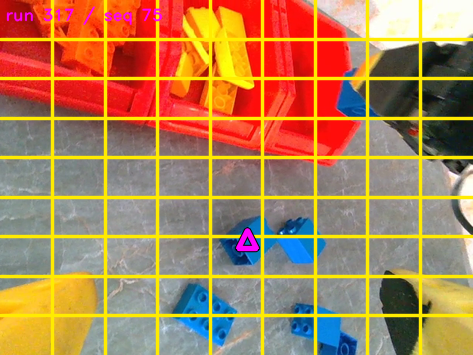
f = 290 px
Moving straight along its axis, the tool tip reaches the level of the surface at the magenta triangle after 15 centimetres.
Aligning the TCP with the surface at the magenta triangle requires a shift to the right.
